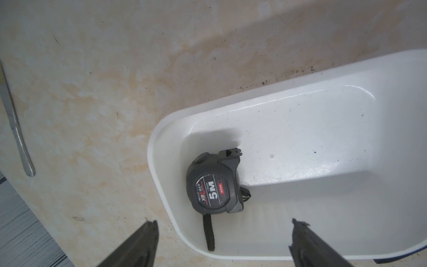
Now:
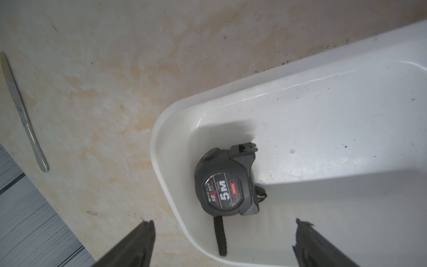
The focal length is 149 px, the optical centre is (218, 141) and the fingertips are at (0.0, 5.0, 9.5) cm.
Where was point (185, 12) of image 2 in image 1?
[181, 35]
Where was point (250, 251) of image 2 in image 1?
[236, 245]
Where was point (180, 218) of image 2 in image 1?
[173, 217]
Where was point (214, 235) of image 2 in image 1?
[203, 233]
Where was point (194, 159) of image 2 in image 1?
[185, 162]
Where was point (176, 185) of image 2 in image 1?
[169, 186]
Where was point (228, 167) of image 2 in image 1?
[216, 169]
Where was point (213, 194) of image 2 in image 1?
[203, 193]
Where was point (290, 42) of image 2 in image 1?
[267, 66]
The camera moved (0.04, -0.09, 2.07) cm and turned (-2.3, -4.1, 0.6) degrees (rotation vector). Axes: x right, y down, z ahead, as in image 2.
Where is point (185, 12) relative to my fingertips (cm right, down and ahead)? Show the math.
In image 1: (181, 35)
Lens distortion: small
Without the rotation = (181, 35) rotated by (2.3, 4.1, -0.6) degrees = (190, 28)
Shift in y = 28 - 12 = 16 px
Pixels from centre = 28 - 141 = -113 px
Depth = (focal length * move down - pixels from centre * move ahead) / shift = (149 * (-0.09) - (-113) * 2.07) / 16 = (-13.41 - (-233.91)) / 16 = 220.5 / 16 = 13.8 cm
Right of the camera: about -3.0 cm
Down from the camera: about -11.2 cm
Offset = (right, down, depth) - fingertips = (-3.0, -11.2, 13.8) - (0.0, 5.0, 9.5) = (-3.0, -16.2, 4.3) cm
Between the fingers? no
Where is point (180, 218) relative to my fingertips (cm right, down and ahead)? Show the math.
In image 1: (173, 217)
Lens distortion: small
Without the rotation = (173, 217) rotated by (2.3, 4.1, -0.6) degrees = (186, 209)
Shift in y = 209 - 218 = -9 px, too small to triangulate
Depth: about 14.8 cm
Right of the camera: about -3.7 cm
Down from the camera: about 7.1 cm
Offset = (right, down, depth) - fingertips = (-3.7, 7.1, 14.8) - (0.0, 5.0, 9.5) = (-3.7, 2.1, 5.3) cm
Between the fingers? no
